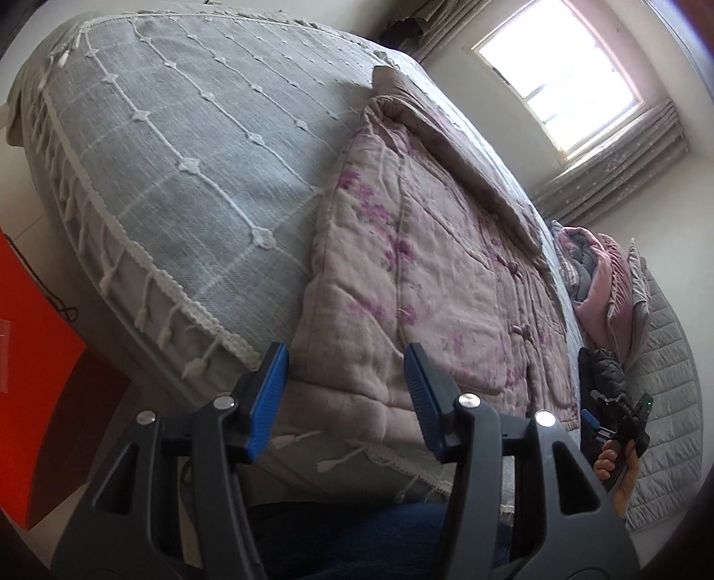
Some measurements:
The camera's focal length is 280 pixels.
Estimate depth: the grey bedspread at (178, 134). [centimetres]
15.6
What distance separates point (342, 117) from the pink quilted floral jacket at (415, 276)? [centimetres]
25.8
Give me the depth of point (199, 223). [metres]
0.146
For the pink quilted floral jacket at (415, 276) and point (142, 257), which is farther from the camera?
pink quilted floral jacket at (415, 276)
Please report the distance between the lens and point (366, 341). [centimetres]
13.8
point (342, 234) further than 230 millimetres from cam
nope
